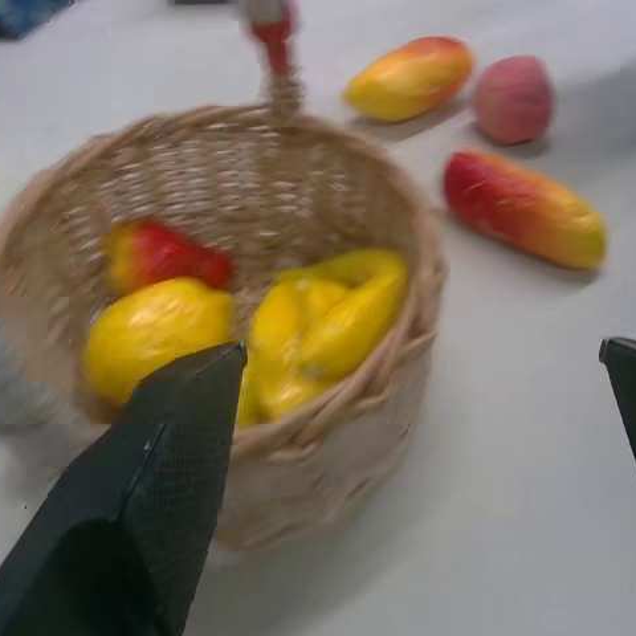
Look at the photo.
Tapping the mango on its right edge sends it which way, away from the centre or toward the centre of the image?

toward the centre

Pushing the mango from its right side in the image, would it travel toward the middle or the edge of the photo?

the middle

